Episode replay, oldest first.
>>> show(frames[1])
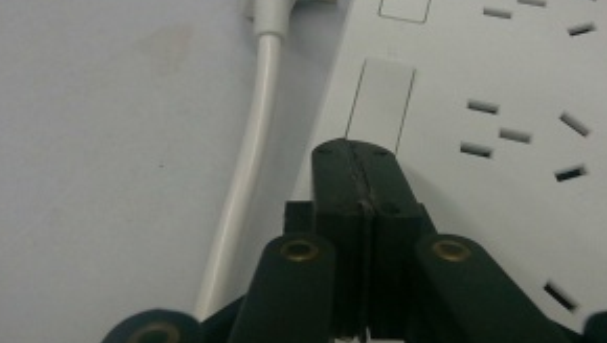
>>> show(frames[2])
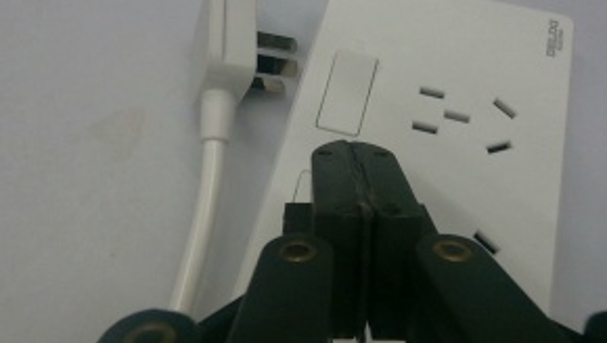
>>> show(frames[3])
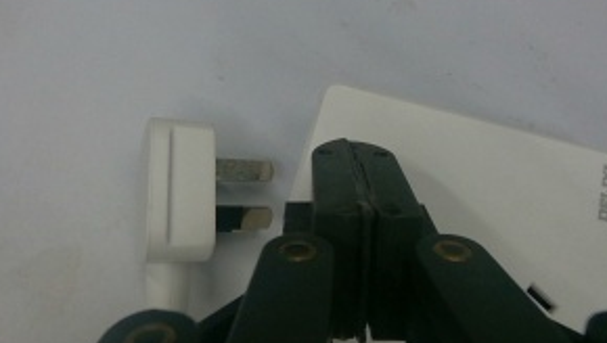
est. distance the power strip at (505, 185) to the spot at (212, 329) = 3.3 in
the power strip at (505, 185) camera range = 4.5 in
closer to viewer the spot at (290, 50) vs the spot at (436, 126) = The spot at (436, 126)
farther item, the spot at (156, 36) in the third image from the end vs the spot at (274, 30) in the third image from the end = The spot at (156, 36) in the third image from the end
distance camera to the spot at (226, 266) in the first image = 4.8 in
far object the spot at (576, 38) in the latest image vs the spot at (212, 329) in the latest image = The spot at (576, 38) in the latest image
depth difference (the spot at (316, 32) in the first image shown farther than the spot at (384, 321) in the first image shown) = 3.2 in
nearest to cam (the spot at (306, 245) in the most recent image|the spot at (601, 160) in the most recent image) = The spot at (306, 245) in the most recent image
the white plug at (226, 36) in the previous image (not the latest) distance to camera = 5.7 in
